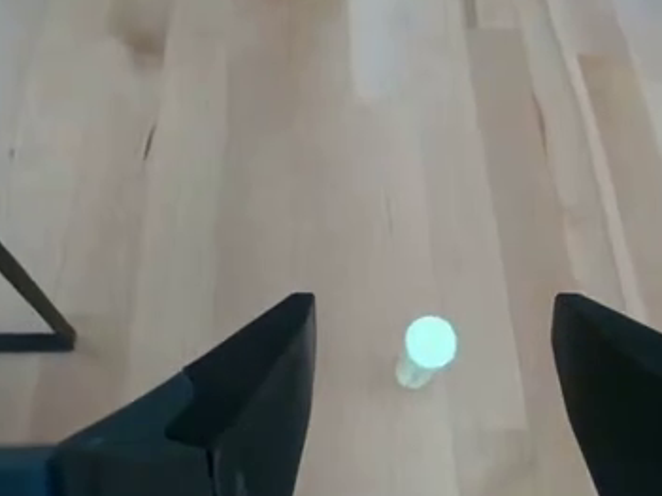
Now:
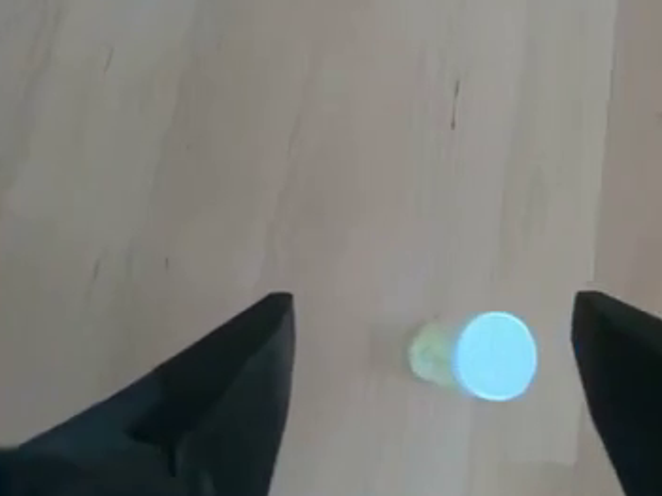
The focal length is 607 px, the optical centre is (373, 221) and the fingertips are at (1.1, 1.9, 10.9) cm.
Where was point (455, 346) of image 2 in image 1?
[405, 339]
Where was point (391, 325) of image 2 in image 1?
[378, 356]
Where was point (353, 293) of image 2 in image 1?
[349, 342]
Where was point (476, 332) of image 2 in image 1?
[414, 328]
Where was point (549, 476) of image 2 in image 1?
[513, 439]
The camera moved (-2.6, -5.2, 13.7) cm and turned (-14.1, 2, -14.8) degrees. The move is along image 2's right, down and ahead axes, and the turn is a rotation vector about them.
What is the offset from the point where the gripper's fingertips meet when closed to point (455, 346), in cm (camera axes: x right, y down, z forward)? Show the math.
In image 1: (405, 339)
Lens distortion: small
With the camera's turn undone = (405, 339) rotated by (14.1, -2, 14.8) degrees = (372, 191)
Disparity in y = 191 - 346 = -155 px
Pixels from centre = 191 - 221 = -30 px
Depth = (focal length * move down - pixels from centre * move ahead) / disparity = (607 * (-5.2) - (-30) * 13.7) / (-155) = (-3156.4 - (-411)) / (-155) = -2745.4 / (-155) = 17.7 cm
Right of the camera = (x - centre x) * depth / focal length = (455 - 373) * 17.7 / 607 = 2.4 cm
Down from the camera = (y - centre y) * depth / focal length = (346 - 221) * 17.7 / 607 = 3.6 cm
From the fingertips = (right, down, depth) - fingertips = (2.4, 3.6, 17.7) - (1.1, 1.9, 10.9) = (1.3, 1.7, 6.8) cm
If I closed now, would that point be between the fingertips? no
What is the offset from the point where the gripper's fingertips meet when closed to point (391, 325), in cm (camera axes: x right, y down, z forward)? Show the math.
In image 1: (378, 356)
Lens distortion: small
With the camera's turn undone = (378, 356) rotated by (14.1, -2, 14.8) degrees = (342, 200)
Disparity in y = 200 - 325 = -125 px
Pixels from centre = 200 - 221 = -21 px
Depth = (focal length * move down - pixels from centre * move ahead) / disparity = (607 * (-5.2) - (-21) * 13.7) / (-125) = (-3156.4 - (-287.7)) / (-125) = -2868.7 / (-125) = 22.9 cm
Right of the camera = (x - centre x) * depth / focal length = (391 - 373) * 22.9 / 607 = 0.7 cm
Down from the camera = (y - centre y) * depth / focal length = (325 - 221) * 22.9 / 607 = 3.9 cm
From the fingertips = (right, down, depth) - fingertips = (0.7, 3.9, 22.9) - (1.1, 1.9, 10.9) = (-0.4, 2.0, 12.0) cm
If I closed now, would that point be between the fingertips? no
